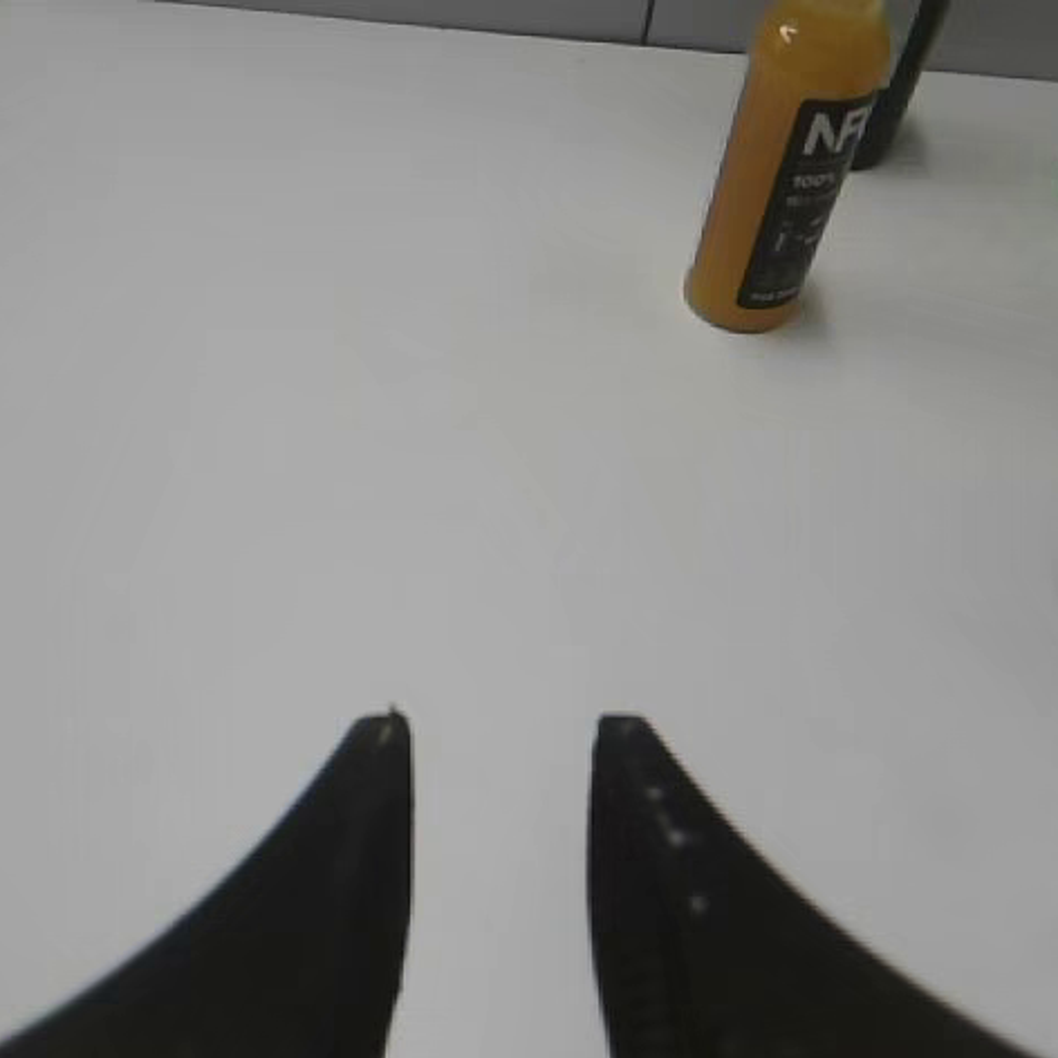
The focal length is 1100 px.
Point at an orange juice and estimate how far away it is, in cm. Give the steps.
Location: (819, 50)
Edge pixels: (730, 137), (841, 179)
Apparent size = √((841 - 730)² + (179 - 137)²) = 119 px
Actual size ≈ 4.5 cm
Depth = focal length × actual size / apparent size = 1100 × 4.5 / 119 = 41.6 cm
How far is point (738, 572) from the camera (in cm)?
40.0
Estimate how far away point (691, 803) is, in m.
0.097
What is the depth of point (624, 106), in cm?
60.0
